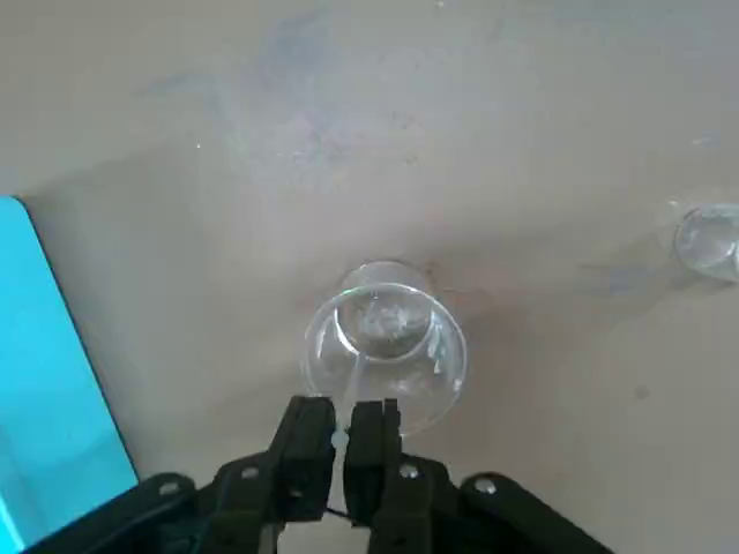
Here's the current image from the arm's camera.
Depth ordering question: the spot at <498, 25> in front of the spot at <105, 359> relative to the camera? Yes or no? Answer: Yes.
Does the spot at <260, 195> sit beyond the 200 mm mark from the camera? Yes or no? Answer: Yes.
Are the camera and the spot at <648, 484> separated by more than 200 mm? Yes or no? Answer: Yes.
How far is the spot at <105, 359> away from the spot at <715, 31>? Answer: 452 mm.
